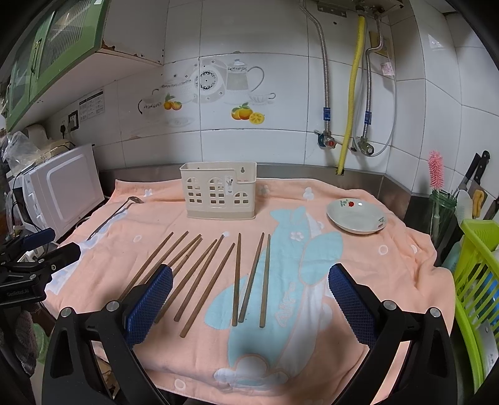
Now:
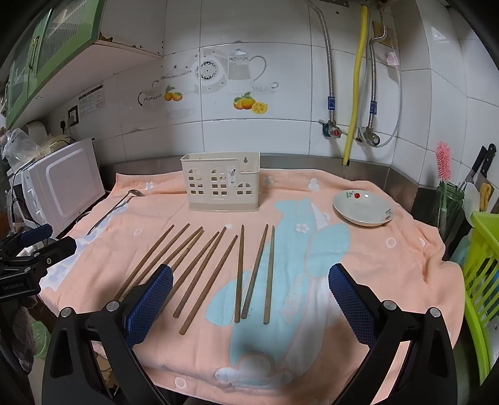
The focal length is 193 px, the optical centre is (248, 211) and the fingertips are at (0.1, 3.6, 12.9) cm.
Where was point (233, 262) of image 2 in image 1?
[230, 268]
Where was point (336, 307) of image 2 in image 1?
[328, 311]
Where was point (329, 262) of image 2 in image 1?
[323, 268]
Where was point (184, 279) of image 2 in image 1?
[184, 285]
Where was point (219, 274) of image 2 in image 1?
[217, 280]
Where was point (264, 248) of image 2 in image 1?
[260, 255]
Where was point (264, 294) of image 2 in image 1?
[260, 300]
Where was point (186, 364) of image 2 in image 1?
[186, 365]
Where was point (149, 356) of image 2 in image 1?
[150, 359]
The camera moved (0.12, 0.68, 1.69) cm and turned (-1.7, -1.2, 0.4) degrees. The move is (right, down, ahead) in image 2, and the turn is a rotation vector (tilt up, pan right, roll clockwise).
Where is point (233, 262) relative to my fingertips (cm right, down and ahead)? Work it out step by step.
Same point in image 1: (230, 268)
Lens distortion: small
Corrected for the turn = (230, 268) rotated by (1.7, 1.2, -0.4) degrees = (235, 262)
Shift in x = 235 - 233 = 2 px, too small to triangulate
Depth ≈ 34.9 cm
Right of the camera ≈ -2.9 cm
Down from the camera ≈ 9.4 cm
Offset = (right, down, depth) - fingertips = (-2.9, 9.4, 34.9) - (0.1, 3.6, 12.9) = (-3.0, 5.8, 22.0) cm
Between the fingers? no
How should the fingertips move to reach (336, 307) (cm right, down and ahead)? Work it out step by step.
Same point in image 1: (328, 311)
Lens distortion: too large to triangulate
Depth ≈ 24.9 cm
Right of the camera ≈ 13.5 cm
Down from the camera ≈ 14.7 cm
Offset = (right, down, depth) - fingertips = (13.5, 14.7, 24.9) - (0.1, 3.6, 12.9) = (13.4, 11.1, 12.0) cm
Between the fingers? no
